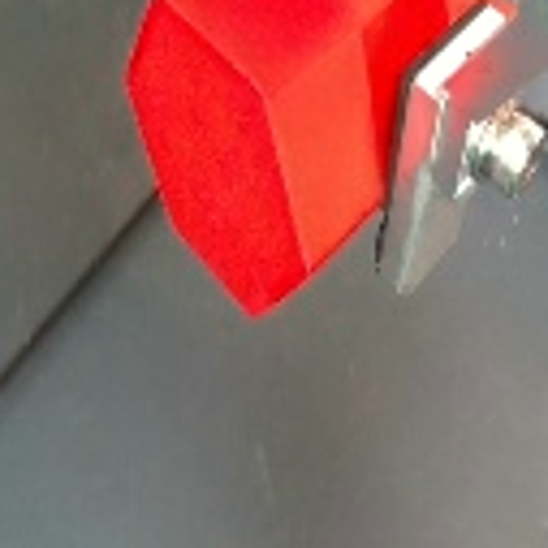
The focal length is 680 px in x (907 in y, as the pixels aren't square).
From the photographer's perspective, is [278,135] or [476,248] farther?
[476,248]

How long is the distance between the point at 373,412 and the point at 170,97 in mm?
149

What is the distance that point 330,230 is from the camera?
12.4 cm

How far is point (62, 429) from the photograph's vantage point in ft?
0.793

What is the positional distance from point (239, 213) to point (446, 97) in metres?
0.040

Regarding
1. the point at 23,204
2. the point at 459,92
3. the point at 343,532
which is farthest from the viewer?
the point at 23,204

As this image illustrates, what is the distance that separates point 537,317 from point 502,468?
2.16 inches

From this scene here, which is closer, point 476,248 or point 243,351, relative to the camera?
point 243,351

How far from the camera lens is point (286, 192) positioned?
0.114 meters

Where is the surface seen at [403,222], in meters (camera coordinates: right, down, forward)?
(0.024, -0.007, 0.127)

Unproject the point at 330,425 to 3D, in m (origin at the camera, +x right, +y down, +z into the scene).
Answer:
(0.020, 0.041, 0.246)

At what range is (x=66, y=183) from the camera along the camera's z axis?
0.260 metres

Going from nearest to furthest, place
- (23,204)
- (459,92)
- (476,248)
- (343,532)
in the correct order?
(459,92)
(343,532)
(23,204)
(476,248)

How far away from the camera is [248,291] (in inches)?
5.37

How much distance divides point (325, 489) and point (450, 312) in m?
0.077

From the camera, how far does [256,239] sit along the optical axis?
0.127 m

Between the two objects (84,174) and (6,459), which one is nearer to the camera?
(6,459)

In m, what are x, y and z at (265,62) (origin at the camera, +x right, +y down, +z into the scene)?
(-0.001, -0.026, 0.111)

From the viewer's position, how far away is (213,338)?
0.857 ft

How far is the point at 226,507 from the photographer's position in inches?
9.08

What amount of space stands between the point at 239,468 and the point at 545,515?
0.350ft

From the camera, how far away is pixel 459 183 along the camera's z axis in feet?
0.392

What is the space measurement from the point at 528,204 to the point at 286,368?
125mm
